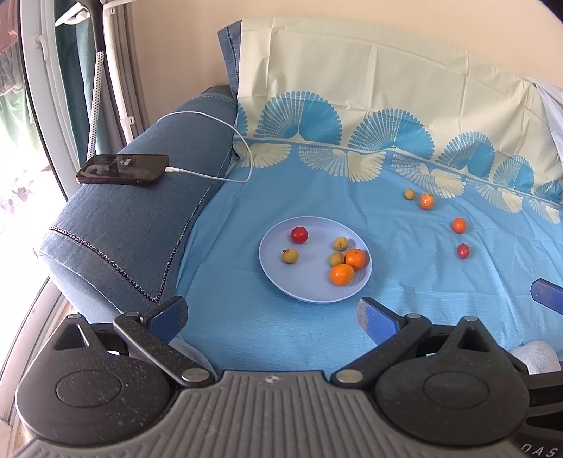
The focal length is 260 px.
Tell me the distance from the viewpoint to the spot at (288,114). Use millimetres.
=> 704 mm.
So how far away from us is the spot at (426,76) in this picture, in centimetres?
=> 57.9 cm.
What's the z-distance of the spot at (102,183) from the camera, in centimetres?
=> 34.4 cm.
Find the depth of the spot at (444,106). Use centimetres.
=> 61.3 cm.
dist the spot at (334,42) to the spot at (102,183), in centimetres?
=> 67.7 cm.
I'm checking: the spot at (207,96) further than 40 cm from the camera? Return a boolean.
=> True
